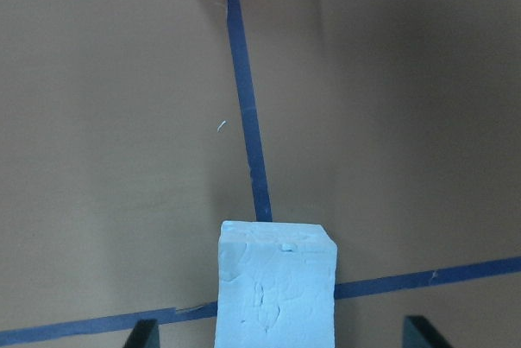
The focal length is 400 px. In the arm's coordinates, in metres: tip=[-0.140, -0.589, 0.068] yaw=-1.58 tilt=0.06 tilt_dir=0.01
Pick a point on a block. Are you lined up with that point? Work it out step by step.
Block: at (275, 294)
Going straight down, the gripper lands at: (273, 298)
Offset right in the picture: about 0.001 m
Offset up in the picture: about 0.002 m
Picture right, in the arm's axes = (cos(yaw), sin(yaw)) = (cos(-1.58), sin(-1.58)) = (-0.009, -1.000)
Picture up, in the arm's axes = (-sin(yaw), cos(yaw)) = (1.000, -0.009)
Move = offset right * picture right + offset up * picture up = 0.001 * (-0.009, -1.000) + 0.002 * (1.000, -0.009) = (0.002, -0.001) m
New position = tip + move = (-0.140, -0.589) + (0.002, -0.001) = (-0.138, -0.590) m
Distance to move = sqrt(0.002^2 + (-0.001)^2) = 0.002 m
Lined up (within 0.02 m)? 0.002 < 0.02, so yes
